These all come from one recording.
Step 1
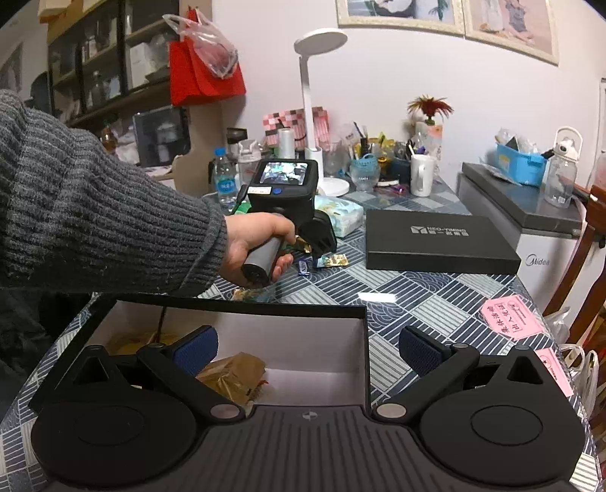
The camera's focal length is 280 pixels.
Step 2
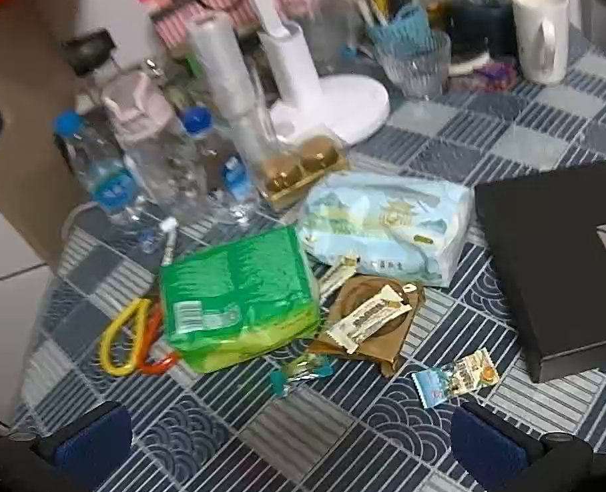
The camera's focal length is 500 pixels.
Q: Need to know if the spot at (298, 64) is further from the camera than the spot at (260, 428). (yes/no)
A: Yes.
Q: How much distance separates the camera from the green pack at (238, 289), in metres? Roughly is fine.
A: 0.44 meters.
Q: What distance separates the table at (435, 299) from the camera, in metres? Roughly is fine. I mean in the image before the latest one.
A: 0.43 meters.
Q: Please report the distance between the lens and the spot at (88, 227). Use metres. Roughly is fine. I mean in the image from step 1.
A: 0.14 meters.
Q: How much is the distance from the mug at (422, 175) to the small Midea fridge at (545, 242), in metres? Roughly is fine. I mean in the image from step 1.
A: 0.43 meters.
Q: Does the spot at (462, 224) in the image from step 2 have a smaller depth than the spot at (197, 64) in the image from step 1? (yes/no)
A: Yes.
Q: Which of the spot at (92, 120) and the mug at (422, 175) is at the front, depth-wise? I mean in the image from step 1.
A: The mug at (422, 175).
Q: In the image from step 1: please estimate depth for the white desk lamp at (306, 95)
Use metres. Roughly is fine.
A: 0.78 meters.
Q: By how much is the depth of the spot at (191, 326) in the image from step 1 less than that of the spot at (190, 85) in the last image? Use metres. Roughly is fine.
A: 0.29 meters.
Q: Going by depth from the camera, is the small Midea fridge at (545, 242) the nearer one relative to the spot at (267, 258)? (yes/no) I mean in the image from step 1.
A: No.
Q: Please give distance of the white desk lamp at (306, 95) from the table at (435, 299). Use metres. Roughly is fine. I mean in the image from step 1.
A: 0.71 meters.
